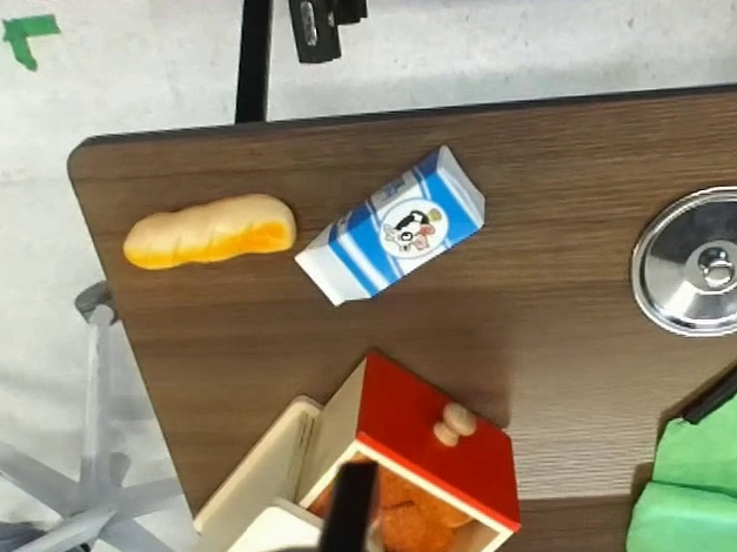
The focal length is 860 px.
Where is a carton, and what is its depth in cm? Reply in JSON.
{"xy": [408, 228], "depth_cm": 46.3}
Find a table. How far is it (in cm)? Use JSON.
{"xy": [567, 422], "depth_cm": 58.2}
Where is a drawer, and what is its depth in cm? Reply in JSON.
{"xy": [478, 470], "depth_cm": 53.8}
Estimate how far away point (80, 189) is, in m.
0.50
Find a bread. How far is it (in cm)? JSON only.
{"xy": [208, 231], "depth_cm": 48.6}
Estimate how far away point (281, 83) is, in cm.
110.0
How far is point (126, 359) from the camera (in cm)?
139.8
